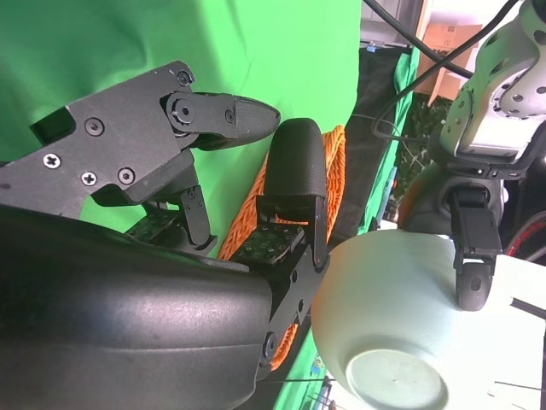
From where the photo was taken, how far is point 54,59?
0.542ft

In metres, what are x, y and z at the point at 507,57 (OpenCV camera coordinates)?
(0.141, -0.090, 0.201)

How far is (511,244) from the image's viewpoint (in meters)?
4.987

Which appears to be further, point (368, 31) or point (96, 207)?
point (368, 31)

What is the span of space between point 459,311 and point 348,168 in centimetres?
83.4

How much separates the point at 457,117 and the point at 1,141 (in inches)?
11.46

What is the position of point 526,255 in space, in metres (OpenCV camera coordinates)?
(3.615, 0.747, 4.749)

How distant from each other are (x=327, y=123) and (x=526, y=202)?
18.495 ft

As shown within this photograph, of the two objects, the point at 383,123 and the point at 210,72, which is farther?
the point at 383,123

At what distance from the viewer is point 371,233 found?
337 mm

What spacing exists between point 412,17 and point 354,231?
157.5cm

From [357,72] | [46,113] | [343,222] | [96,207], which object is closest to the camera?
[46,113]

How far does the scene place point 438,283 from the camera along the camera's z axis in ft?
0.891

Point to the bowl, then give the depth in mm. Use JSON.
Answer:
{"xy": [387, 317], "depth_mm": 267}

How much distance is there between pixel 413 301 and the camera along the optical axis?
10.45 inches

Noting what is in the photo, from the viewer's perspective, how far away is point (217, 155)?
31.4cm

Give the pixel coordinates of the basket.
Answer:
[329, 184]

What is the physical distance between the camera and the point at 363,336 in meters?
0.274

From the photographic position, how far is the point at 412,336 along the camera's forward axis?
0.834 feet
